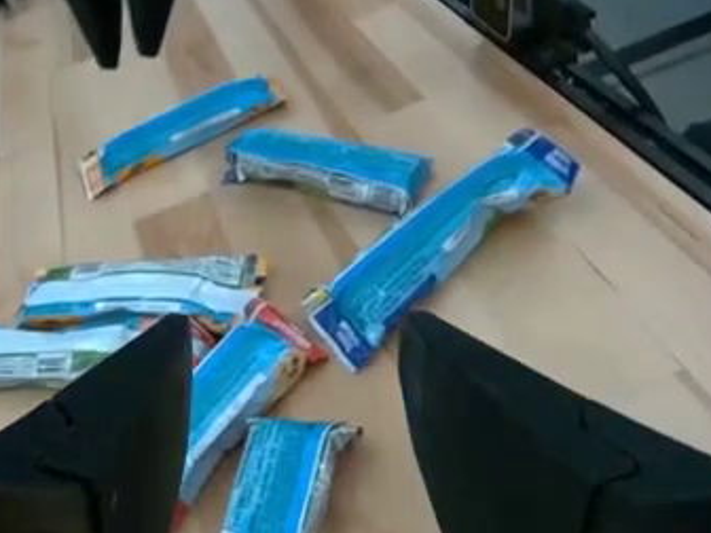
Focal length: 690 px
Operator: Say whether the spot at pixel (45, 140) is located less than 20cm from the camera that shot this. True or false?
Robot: False.
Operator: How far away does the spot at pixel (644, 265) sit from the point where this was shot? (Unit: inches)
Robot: 11.4
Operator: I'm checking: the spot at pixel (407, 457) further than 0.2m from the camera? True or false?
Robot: True.
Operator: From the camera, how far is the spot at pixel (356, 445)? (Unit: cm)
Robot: 25.9
